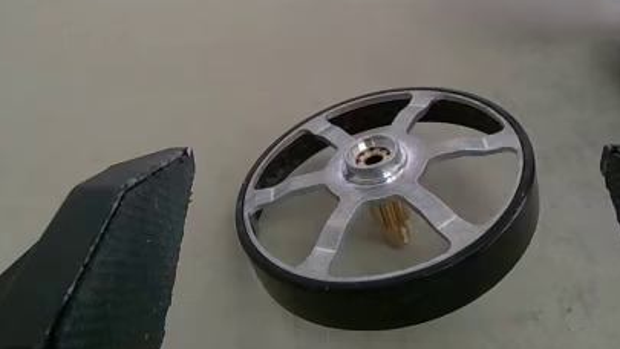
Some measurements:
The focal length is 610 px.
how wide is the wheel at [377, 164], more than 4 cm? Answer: Yes
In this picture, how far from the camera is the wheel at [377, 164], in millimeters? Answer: 166 mm
